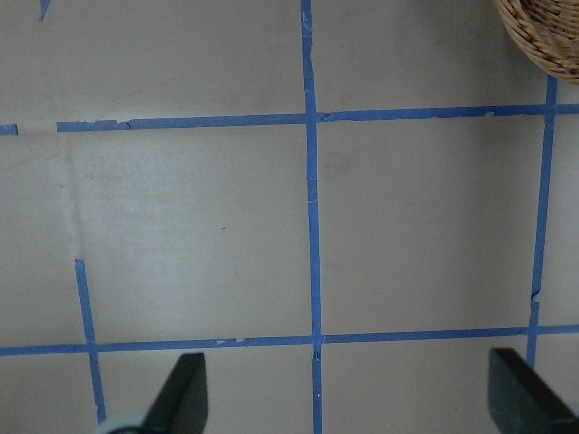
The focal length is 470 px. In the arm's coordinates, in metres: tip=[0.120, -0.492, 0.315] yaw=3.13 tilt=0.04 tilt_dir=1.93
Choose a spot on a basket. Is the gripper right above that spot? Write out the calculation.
Basket: at (562, 3)
Going straight down, the gripper lands at: (318, 205)
Error right in the picture ≈ 0.226 m
Error up in the picture ≈ 0.188 m
Picture right, in the arm's axes = (cos(yaw), sin(yaw)) = (cos(3.13), sin(3.13)) = (-1.000, 0.012)
Picture up, in the arm's axes = (-sin(yaw), cos(yaw)) = (-0.012, -1.000)
Move = error right × picture right + error up × picture up = 0.226 × (-1.000, 0.012) + 0.188 × (-0.012, -1.000) = (-0.228, -0.185) m
New position = tip + move = (0.120, -0.492) + (-0.228, -0.185) = (-0.108, -0.677) m
Distance to move = √((-0.228)² + (-0.185)²) = 0.294 m
Lined up (within 0.02 m)? 0.294 ≥ 0.02, so no
